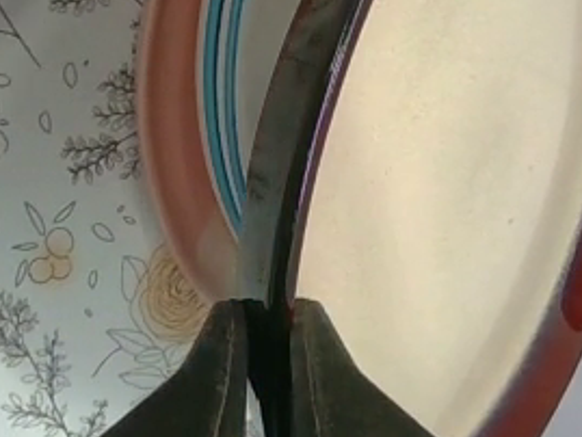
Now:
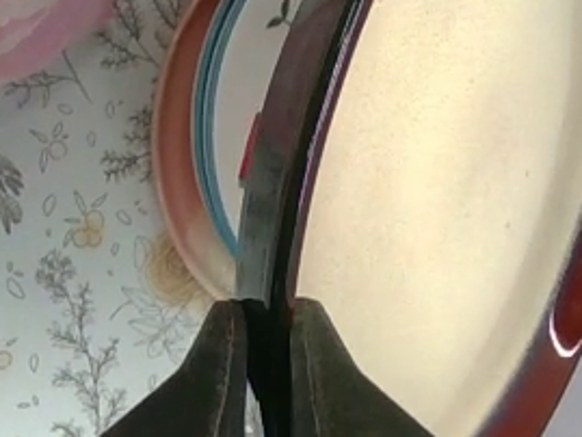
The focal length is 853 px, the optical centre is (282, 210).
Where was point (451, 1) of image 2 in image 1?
moved
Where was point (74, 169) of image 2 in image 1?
[22, 171]
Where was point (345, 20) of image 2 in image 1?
moved
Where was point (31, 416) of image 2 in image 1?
out of view
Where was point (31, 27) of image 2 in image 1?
out of view
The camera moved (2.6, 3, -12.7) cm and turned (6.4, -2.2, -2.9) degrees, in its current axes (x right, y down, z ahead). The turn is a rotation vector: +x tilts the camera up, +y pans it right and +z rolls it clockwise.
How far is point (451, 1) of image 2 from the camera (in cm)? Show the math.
Match in image 1: it moved, so can't triangulate
Depth by eye: about 19.3 cm
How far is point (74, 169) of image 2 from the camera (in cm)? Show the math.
Match in image 1: (22, 171)
Lens distortion: small
With the camera's turn undone = (22, 171) rotated by (-6.4, 2.2, 2.9) degrees = (57, 254)
Parallax in y = 254 - 169 = 85 px
Pixels from centre = 254 - 210 = 44 px
Depth = (focal length * move down - pixels from centre * move ahead) / parallax = (853 * 3 - 44 * (-12.7)) / 85 = (2559 - (-558.8)) / 85 = 3117.8 / 85 = 36.7 cm
